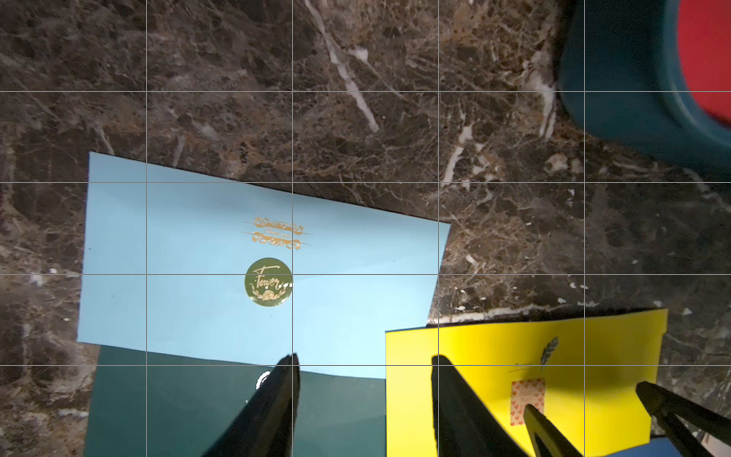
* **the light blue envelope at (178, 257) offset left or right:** 11.3 cm left.
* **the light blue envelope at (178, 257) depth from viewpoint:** 16.0 cm.
